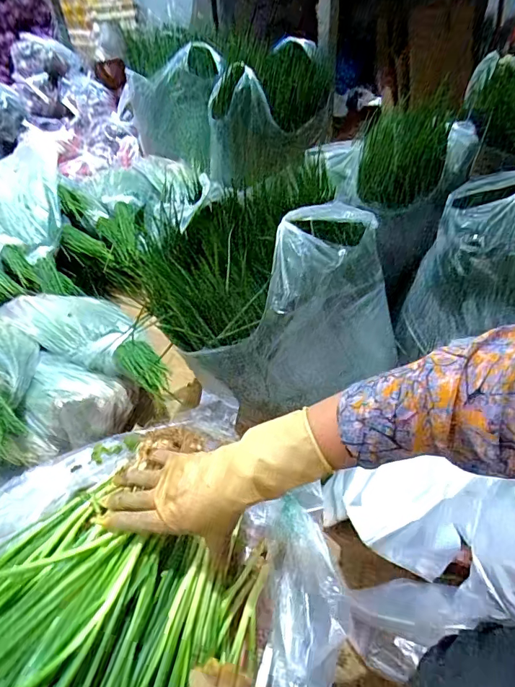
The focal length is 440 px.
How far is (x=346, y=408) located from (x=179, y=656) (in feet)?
0.934

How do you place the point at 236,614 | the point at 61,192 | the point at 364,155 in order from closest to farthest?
the point at 236,614 → the point at 364,155 → the point at 61,192

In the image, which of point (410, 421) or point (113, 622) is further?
point (113, 622)

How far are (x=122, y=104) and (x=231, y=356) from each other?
2.035 metres

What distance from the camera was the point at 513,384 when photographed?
27.9 centimetres

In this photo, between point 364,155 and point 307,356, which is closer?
point 307,356

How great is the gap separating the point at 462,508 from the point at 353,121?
1799mm

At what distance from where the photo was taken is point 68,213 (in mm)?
1318

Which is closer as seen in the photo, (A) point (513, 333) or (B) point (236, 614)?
(A) point (513, 333)

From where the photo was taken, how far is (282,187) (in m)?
0.887

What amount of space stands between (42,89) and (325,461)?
108.99 inches

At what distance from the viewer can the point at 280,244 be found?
2.098 ft

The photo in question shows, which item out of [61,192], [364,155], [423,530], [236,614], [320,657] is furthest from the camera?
[61,192]

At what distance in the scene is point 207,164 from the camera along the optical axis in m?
1.682

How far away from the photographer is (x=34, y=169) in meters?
1.325

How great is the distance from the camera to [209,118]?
145.9 centimetres

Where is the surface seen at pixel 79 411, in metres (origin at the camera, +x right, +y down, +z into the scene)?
(-0.349, 0.134, 0.870)

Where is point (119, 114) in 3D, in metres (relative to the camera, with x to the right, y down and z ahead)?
(-0.717, -1.188, 2.298)

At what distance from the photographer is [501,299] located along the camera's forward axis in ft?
2.425

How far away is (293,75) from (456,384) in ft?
5.294

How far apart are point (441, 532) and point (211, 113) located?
1.361 m

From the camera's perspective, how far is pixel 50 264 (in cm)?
127.0

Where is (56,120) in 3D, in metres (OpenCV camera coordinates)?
(-1.097, -1.215, 2.418)
